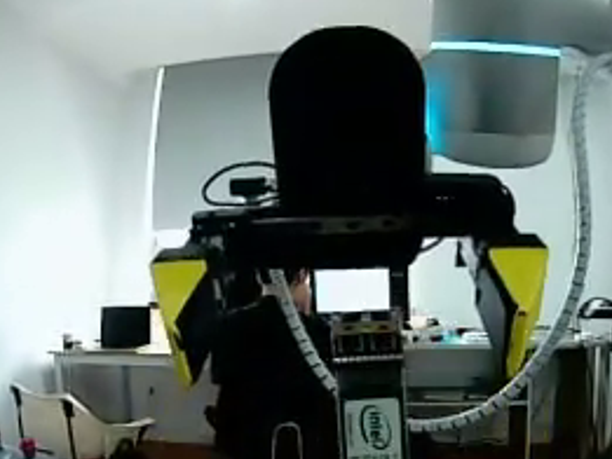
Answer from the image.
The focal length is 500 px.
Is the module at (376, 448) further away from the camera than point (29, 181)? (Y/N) N
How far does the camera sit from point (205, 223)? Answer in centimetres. 22.0 centimetres
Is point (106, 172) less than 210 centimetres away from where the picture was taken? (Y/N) N
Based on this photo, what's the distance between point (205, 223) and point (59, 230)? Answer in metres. 2.856 metres
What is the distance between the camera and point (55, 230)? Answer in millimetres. 2645 millimetres
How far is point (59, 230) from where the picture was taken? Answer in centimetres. 269.6 centimetres
